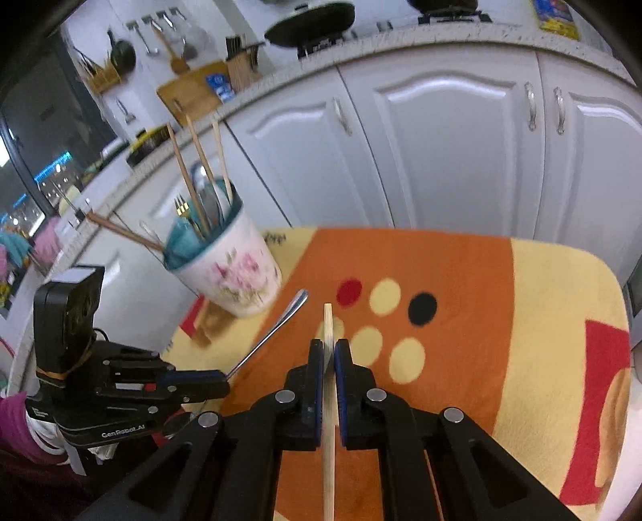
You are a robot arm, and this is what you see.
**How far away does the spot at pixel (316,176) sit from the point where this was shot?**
About 73.4cm

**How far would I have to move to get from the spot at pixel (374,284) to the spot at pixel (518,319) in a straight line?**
About 15.2cm

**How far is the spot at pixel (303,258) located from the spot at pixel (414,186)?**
About 44.3cm

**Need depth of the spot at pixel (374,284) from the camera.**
About 25.8cm

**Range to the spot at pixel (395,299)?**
About 23.5cm

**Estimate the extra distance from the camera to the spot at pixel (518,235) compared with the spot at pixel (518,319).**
About 35.3cm

